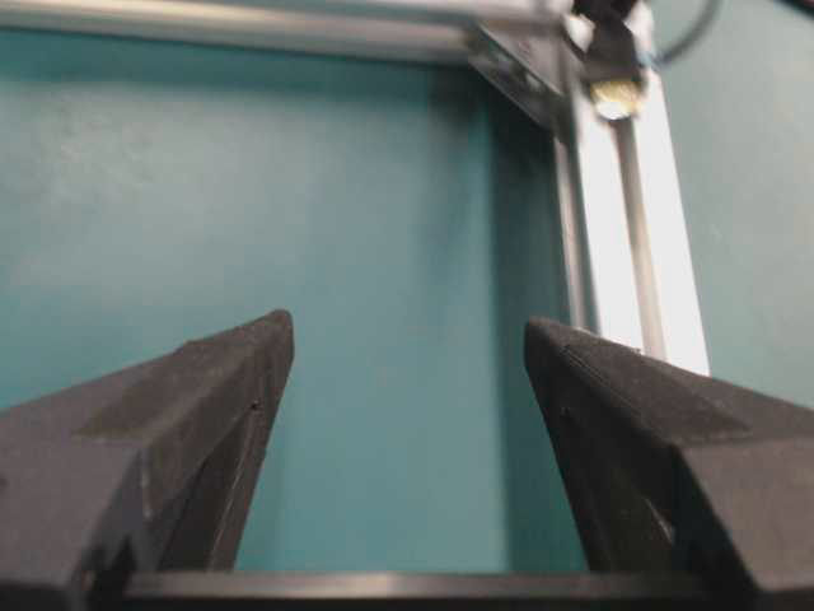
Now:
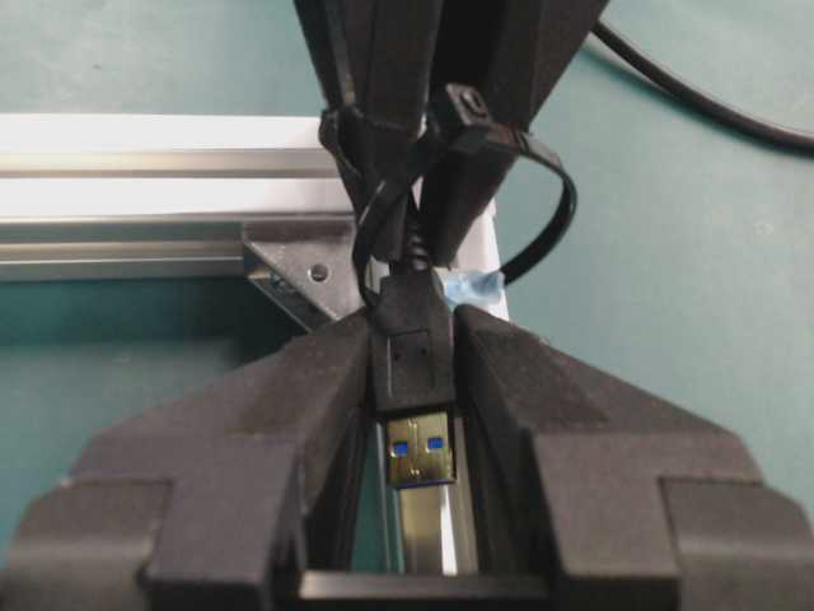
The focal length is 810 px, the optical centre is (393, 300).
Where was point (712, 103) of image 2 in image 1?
out of view
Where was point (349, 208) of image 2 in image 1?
[551, 6]
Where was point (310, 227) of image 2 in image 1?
[523, 18]
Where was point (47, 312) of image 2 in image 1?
[329, 73]
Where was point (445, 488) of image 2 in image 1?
hidden
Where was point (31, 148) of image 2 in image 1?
out of view
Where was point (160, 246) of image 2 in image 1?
[415, 29]
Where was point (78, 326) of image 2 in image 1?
[349, 83]
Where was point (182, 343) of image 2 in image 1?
[420, 100]
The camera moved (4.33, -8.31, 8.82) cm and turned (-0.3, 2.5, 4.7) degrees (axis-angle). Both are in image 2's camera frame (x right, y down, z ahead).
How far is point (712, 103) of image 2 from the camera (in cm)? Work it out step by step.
In image 1: out of view, so can't triangulate
Estimated depth ~ 25.2 cm
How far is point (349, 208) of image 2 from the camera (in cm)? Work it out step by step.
In image 1: (551, 6)
Lens distortion: small
With the camera's turn undone = (551, 6) rotated by (0.3, -2.5, -4.7) degrees = (490, -7)
Shift in y = -7 - 208 = -215 px
Pixels from centre = -7 - 300 = -307 px
Depth = (focal length * move down - pixels from centre * move ahead) / shift = (810 * (-8.31) - (-307) * 8.82) / (-215) = (-6731.1 - (-2707.74)) / (-215) = -4023.36 / (-215) = 18.7 cm
